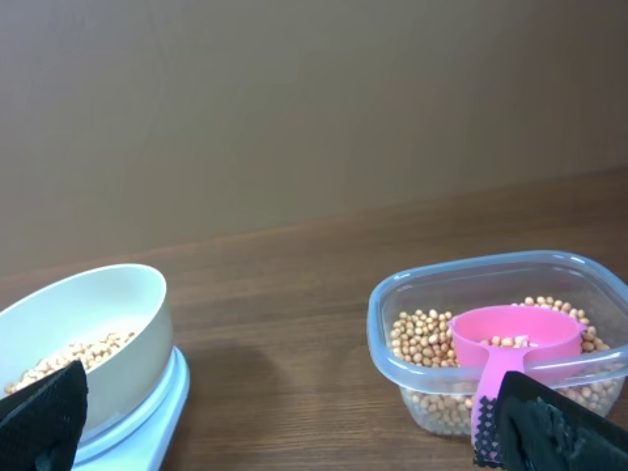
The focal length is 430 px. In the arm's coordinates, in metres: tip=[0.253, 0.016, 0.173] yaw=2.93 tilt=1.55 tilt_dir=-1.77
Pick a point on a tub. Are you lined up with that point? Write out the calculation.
Tub: at (403, 343)
Where the gripper would land if lowered vertically: below the image
Error right in the image ~ 0.047 m
Error up in the image ~ 0.178 m
Image right, in the arm's axes = (cos(yaw), sin(yaw)) = (cos(2.93), sin(2.93)) = (-0.978, 0.210)
Image up, in the arm's axes = (-sin(yaw), cos(yaw)) = (-0.210, -0.978)
Move = error right * image right + error up * image up = 0.047 * (-0.978, 0.210) + 0.178 * (-0.210, -0.978) = (-0.083, -0.164) m
Target = tip + move = (0.253, 0.016) + (-0.083, -0.164) = (0.170, -0.148) m
Distance to move = sqrt((-0.083)**2 + (-0.164)**2) = 0.184 m
Lined up (within 0.02 m)? 0.184 >= 0.02, so no
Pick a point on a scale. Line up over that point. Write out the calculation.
Scale: at (162, 390)
Where the gripper would land if lowered vertically: below the image
Error right in the image ~ -0.141 m
Error up in the image ~ 0.172 m
Image right, in the arm's axes = (cos(yaw), sin(yaw)) = (cos(2.93), sin(2.93)) = (-0.978, 0.210)
Image up, in the arm's axes = (-sin(yaw), cos(yaw)) = (-0.210, -0.978)
Move = error right * image right + error up * image up = -0.141 * (-0.978, 0.210) + 0.172 * (-0.210, -0.978) = (0.102, -0.198) m
Target = tip + move = (0.253, 0.016) + (0.102, -0.198) = (0.355, -0.182) m
Distance to move = sqrt(0.102**2 + (-0.198)**2) = 0.223 m
Lined up before moving (within 0.02 m)? 0.223 >= 0.02, so no
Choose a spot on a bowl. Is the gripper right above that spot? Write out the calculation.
Bowl: at (75, 326)
Where the gripper would land if lowered vertically: below the image
Error right in the image ~ -0.240 m
Error up in the image ~ 0.244 m
Image right, in the arm's axes = (cos(yaw), sin(yaw)) = (cos(2.93), sin(2.93)) = (-0.978, 0.210)
Image up, in the arm's axes = (-sin(yaw), cos(yaw)) = (-0.210, -0.978)
Move = error right * image right + error up * image up = -0.240 * (-0.978, 0.210) + 0.244 * (-0.210, -0.978) = (0.183, -0.289) m
Target = tip + move = (0.253, 0.016) + (0.183, -0.289) = (0.436, -0.273) m
Distance to move = sqrt(0.183**2 + (-0.289)**2) = 0.342 m
Lined up (within 0.02 m)? 0.342 >= 0.02, so no
